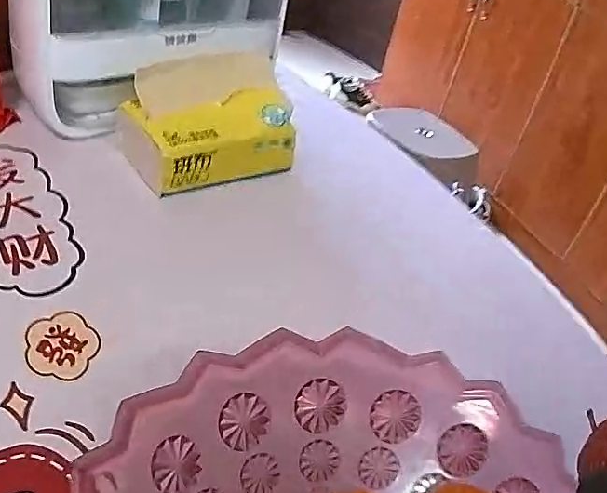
the spot at <586, 166> depth ... 64.5 in.
closer to viewer the spot at <579, 192> vs the spot at <356, 339> ... The spot at <356, 339>.
Euclidean the spot at <584, 305>–the spot at <356, 339> ... 66.7 in.
depth to the spot at <23, 438> ... 10.8 in.
dist the spot at <306, 148> to the spot at <586, 166> ... 54.6 in.
proximity winner the spot at <306, 148> vs the spot at <185, 270> ... The spot at <185, 270>.
the spot at <584, 305> z distance from camera ... 68.0 in.
the spot at <579, 192> ↔ the spot at <23, 438> distance ... 69.7 in.
